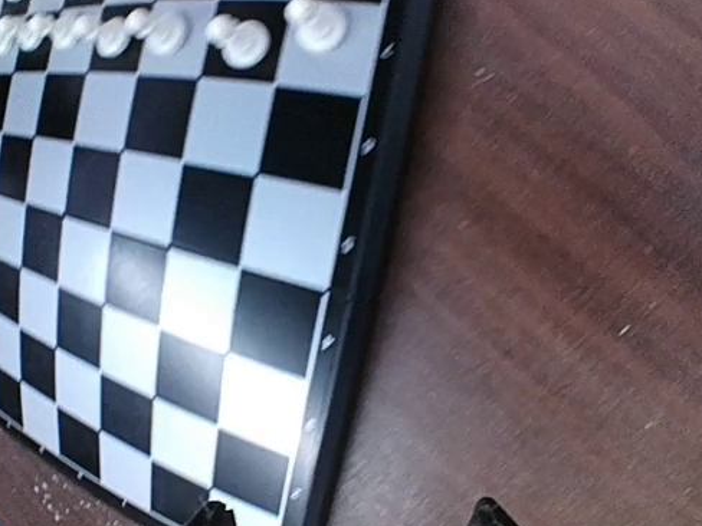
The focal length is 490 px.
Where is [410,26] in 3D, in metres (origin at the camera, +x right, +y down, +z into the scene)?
(0.019, -0.074, 0.141)

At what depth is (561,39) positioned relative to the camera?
0.142 meters

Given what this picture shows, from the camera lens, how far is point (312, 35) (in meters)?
0.145

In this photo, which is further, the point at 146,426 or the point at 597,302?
the point at 146,426

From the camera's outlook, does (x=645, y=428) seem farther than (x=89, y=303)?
No

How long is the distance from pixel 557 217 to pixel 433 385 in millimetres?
72

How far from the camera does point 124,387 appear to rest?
18.9cm

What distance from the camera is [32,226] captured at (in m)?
0.198

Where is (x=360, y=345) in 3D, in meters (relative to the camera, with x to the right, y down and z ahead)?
(0.003, 0.028, 0.165)

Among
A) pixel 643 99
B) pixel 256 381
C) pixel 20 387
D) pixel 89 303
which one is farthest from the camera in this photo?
pixel 20 387

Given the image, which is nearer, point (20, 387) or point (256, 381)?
point (256, 381)

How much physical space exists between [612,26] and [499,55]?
0.138 ft

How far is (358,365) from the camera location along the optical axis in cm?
16.9

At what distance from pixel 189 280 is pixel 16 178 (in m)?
0.119

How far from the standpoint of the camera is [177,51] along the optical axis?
0.164 metres

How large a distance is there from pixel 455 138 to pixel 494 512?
0.116 metres

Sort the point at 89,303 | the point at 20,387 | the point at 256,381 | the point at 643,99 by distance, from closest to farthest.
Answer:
1. the point at 643,99
2. the point at 256,381
3. the point at 89,303
4. the point at 20,387

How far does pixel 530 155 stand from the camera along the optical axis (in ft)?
0.493

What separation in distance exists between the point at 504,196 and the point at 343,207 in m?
0.053

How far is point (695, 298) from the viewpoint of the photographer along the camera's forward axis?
5.42 inches

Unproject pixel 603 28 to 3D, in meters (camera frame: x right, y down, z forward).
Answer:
(0.086, -0.079, 0.137)

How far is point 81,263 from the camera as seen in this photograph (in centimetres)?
18.9
